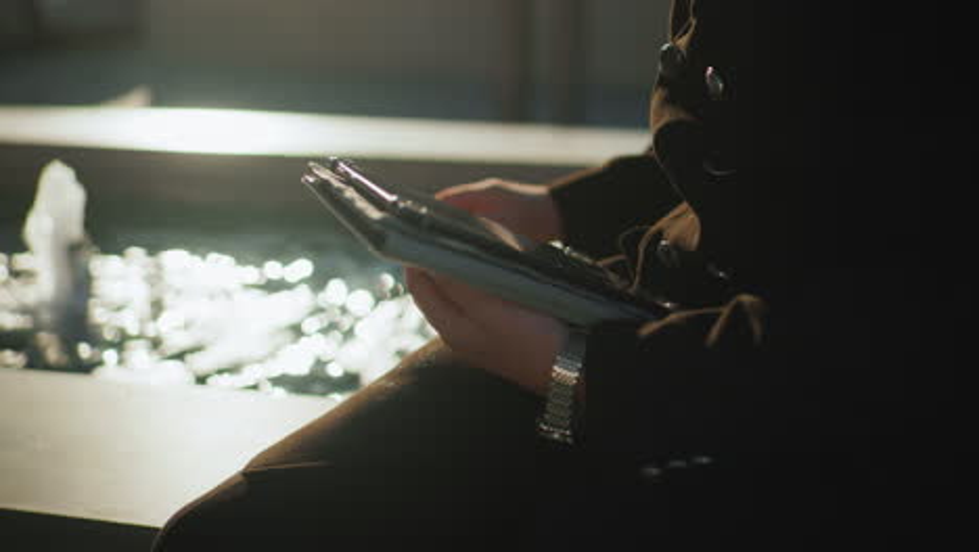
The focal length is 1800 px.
Input: What is the longest dimension of the silver wristwatch, in mm? A rough figure will do.
Output: 65
Input: Depth of the silver wristwatch from the viewer, in mm? A rough figure will do.
Output: 1034
